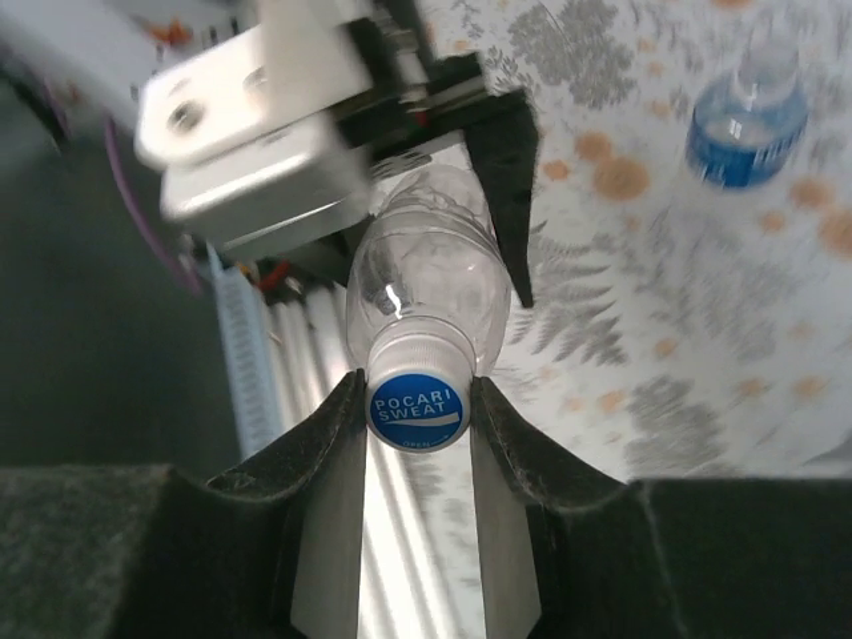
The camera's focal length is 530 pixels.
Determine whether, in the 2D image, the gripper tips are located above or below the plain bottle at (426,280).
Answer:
below
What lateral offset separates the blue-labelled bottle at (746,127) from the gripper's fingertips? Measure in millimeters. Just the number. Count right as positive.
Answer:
+190
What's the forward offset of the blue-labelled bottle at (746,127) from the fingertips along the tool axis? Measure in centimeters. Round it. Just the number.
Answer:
21
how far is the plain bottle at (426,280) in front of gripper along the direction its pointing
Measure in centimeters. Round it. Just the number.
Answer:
4
